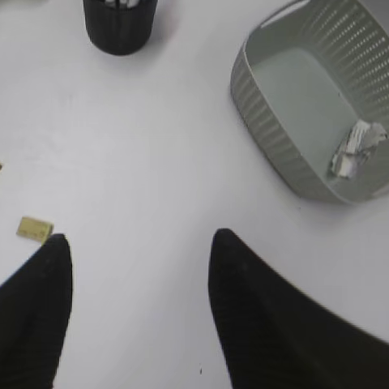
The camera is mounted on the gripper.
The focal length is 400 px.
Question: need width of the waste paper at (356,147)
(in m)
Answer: 0.033 m

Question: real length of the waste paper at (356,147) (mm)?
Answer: 78 mm

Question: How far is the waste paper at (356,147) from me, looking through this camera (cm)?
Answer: 45.2 cm

